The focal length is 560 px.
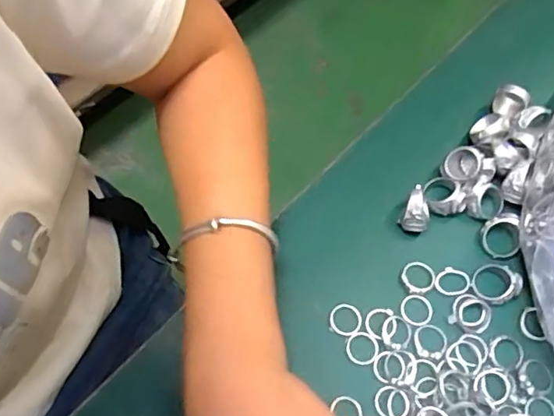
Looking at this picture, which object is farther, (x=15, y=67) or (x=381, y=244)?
(x=381, y=244)

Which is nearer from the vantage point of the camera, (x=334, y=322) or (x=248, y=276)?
(x=248, y=276)

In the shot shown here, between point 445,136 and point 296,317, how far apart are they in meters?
0.17

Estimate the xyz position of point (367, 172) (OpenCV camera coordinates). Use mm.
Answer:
(64, -25, 400)

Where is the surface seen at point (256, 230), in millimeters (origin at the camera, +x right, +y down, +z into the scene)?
(-11, 13, 316)

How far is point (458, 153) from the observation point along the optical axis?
1.300 feet

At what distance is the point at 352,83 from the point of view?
1.36 m

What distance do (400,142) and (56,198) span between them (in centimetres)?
24.1

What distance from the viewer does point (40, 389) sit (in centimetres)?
40.2

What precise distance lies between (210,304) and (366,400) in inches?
4.65

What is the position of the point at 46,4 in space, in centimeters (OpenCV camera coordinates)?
(-9.9, -8.7, 23.9)

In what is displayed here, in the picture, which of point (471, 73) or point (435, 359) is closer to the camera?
point (435, 359)

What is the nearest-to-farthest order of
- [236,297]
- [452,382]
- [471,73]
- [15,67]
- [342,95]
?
[15,67] < [236,297] < [452,382] < [471,73] < [342,95]

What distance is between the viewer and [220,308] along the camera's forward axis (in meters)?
0.29

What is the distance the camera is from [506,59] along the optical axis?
17.05 inches

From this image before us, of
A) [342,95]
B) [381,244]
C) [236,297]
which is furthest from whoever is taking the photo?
[342,95]

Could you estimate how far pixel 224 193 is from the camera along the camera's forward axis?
34.4 cm

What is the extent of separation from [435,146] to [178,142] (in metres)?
0.18

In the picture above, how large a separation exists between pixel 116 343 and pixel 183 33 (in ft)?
0.82

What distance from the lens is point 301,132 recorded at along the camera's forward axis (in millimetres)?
1385

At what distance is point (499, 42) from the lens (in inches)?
17.31

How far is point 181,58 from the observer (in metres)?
0.34

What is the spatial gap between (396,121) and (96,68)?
0.22 meters
